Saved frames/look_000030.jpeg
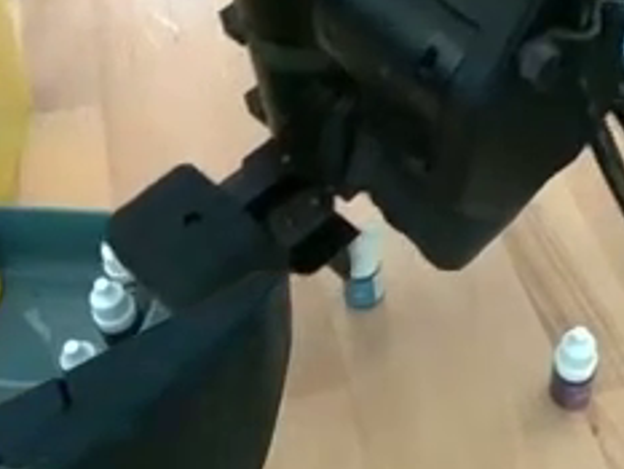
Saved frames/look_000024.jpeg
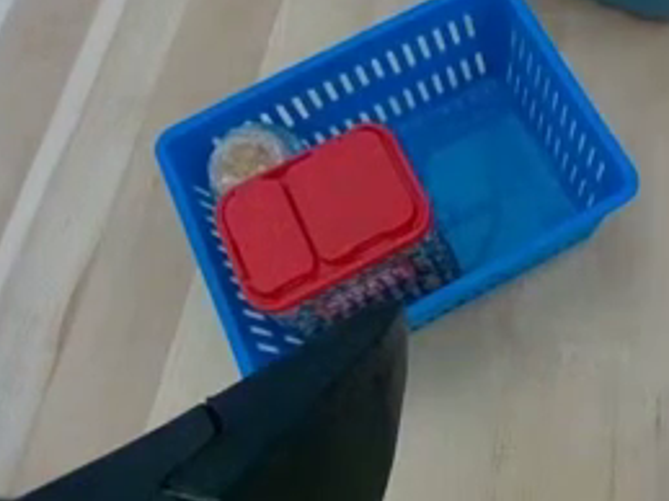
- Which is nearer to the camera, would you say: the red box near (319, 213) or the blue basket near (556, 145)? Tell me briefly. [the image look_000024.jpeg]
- I'd say the red box.
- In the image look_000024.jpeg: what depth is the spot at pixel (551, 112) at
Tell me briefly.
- Roughly 0.325 metres from the viewpoint.
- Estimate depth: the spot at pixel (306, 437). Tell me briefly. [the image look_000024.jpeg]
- Its depth is about 0.076 metres.
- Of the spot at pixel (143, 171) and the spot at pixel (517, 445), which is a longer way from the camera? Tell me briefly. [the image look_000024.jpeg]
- The spot at pixel (143, 171) is more distant.
